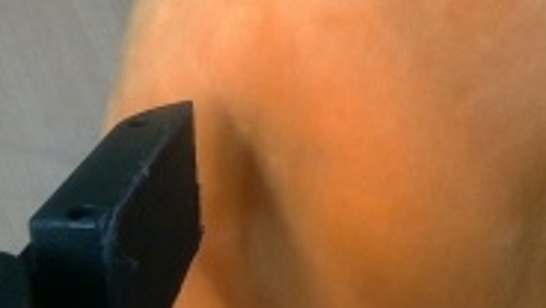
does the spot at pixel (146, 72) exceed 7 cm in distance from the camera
yes
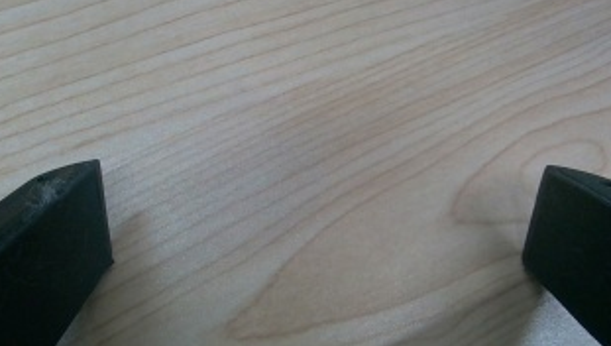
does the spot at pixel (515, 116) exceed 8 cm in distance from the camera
yes
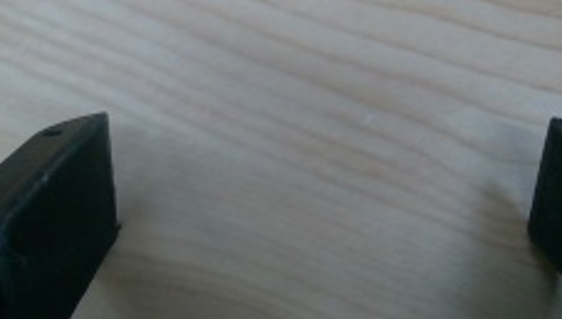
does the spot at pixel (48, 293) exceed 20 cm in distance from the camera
no
